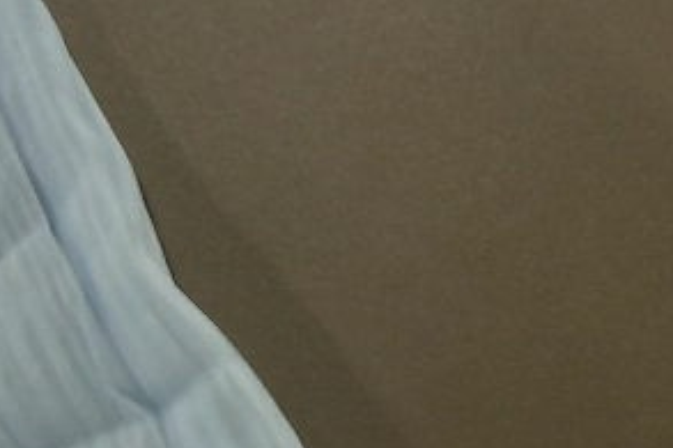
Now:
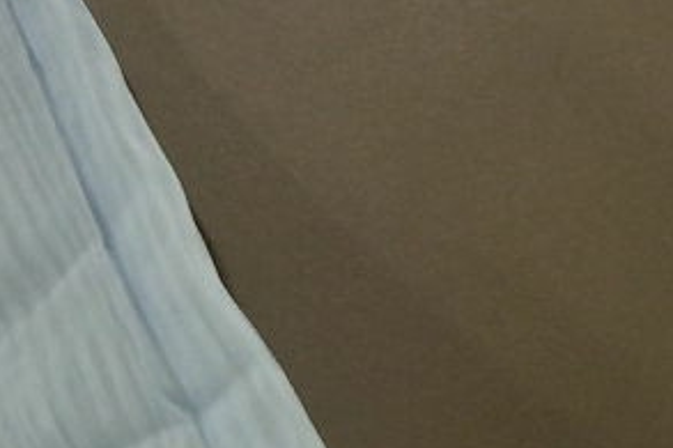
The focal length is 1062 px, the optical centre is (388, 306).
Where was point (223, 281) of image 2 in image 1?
[171, 269]
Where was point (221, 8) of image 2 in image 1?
out of view
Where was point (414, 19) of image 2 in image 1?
out of view
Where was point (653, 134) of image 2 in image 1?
[632, 110]
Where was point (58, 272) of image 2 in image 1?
out of view
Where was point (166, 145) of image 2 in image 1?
[106, 119]
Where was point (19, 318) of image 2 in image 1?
out of view
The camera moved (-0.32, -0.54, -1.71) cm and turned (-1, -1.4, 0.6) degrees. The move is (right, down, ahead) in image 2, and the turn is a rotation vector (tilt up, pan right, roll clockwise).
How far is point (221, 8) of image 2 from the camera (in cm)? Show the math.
Match in image 1: out of view, so can't triangulate
Estimated depth ≈ 23.1 cm
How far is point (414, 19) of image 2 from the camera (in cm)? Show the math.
Match in image 1: out of view, so can't triangulate
Estimated depth ≈ 22.1 cm
